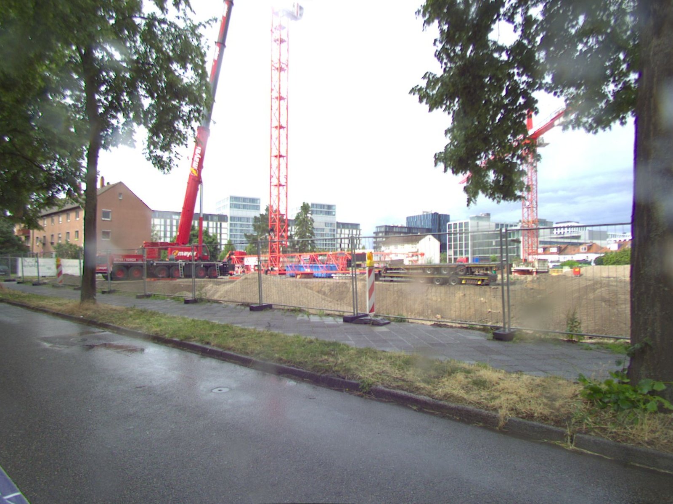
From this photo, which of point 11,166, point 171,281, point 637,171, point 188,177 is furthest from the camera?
point 188,177

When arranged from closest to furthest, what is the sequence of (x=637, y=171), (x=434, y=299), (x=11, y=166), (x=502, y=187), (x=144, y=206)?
(x=637, y=171) < (x=502, y=187) < (x=11, y=166) < (x=434, y=299) < (x=144, y=206)

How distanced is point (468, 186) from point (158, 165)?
40.7 ft

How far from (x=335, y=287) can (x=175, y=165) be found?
26.2m

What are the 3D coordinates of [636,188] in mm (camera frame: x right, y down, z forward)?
(2777, -574, 4081)

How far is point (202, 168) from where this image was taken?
47544 mm

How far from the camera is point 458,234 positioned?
8.38m

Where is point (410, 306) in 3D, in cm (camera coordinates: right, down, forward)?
(596, 433, 3454)

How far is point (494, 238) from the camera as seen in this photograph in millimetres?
7836

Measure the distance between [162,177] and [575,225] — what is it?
559 inches

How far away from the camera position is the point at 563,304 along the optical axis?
2759 centimetres

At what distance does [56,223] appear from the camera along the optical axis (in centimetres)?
6059

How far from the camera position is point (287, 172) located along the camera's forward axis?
6562cm

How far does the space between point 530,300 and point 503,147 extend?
25.6m

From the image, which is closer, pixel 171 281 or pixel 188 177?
pixel 171 281

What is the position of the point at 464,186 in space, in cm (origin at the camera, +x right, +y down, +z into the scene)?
(206, -103, 691)

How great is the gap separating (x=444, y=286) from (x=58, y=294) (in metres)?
28.3

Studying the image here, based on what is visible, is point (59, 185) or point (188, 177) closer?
point (59, 185)

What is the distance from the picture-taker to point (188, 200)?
46.7 metres

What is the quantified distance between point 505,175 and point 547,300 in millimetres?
25380

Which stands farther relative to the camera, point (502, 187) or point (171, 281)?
point (171, 281)

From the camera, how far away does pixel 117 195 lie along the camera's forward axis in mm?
57407

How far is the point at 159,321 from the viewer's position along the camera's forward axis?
31.4 feet
